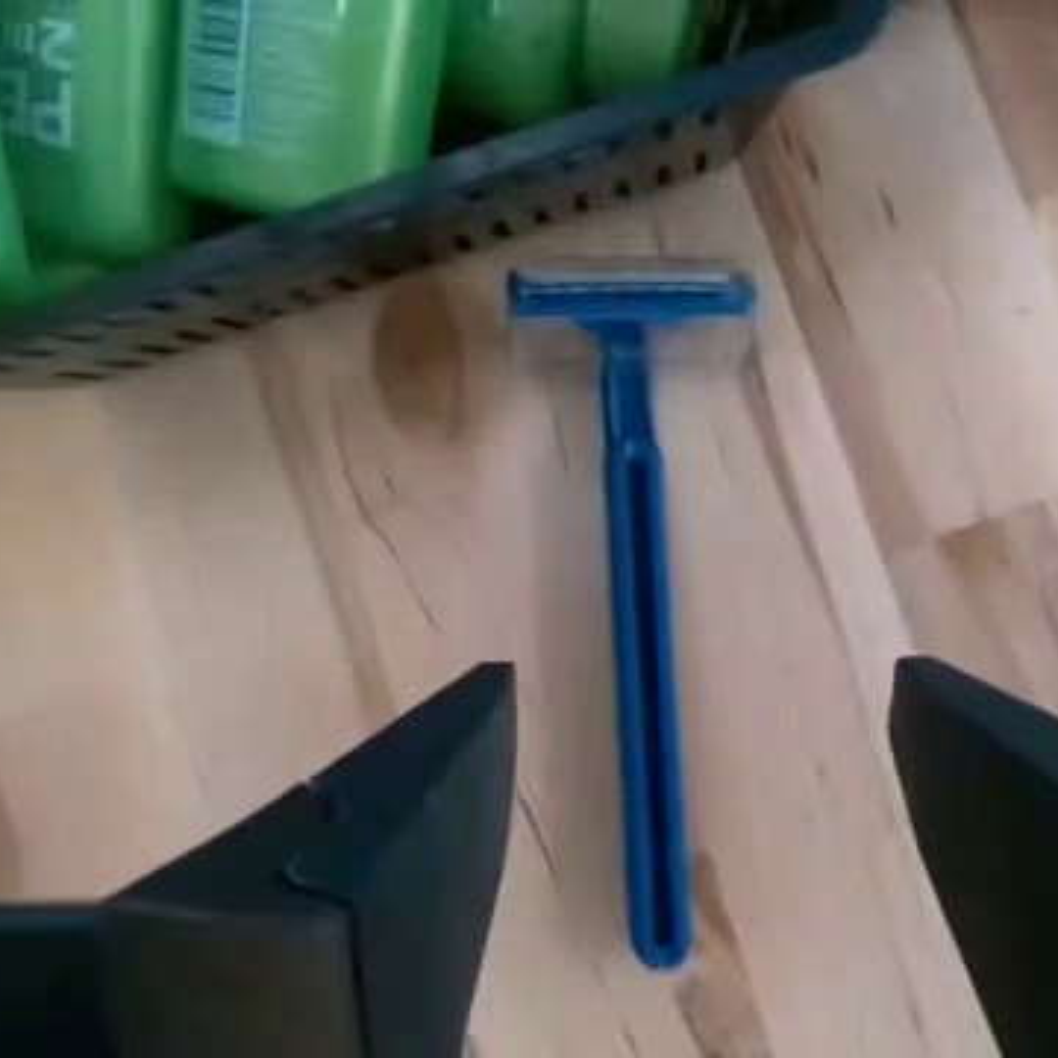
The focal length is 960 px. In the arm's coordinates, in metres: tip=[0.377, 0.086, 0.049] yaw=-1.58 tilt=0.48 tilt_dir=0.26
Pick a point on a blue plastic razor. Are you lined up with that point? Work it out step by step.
Blue plastic razor: pixel (636, 589)
Spot straight below the gripper: (736, 672)
Error right in the image ≈ -0.016 m
Error up in the image ≈ 0.014 m
Image right, in the arm's axes = (cos(yaw), sin(yaw)) = (cos(-1.58), sin(-1.58)) = (-0.009, -1.000)
Image up, in the arm's axes = (-sin(yaw), cos(yaw)) = (1.000, -0.009)
Move = error right · image right + error up · image up = -0.016 · (-0.009, -1.000) + 0.014 · (1.000, -0.009) = (0.014, 0.016) m
New position = tip + move = (0.377, 0.086) + (0.014, 0.016) = (0.391, 0.102) m
Distance to move = √(0.014² + 0.016²) = 0.021 m
Lined up (within 0.02 m)? 0.021 ≥ 0.02, so no
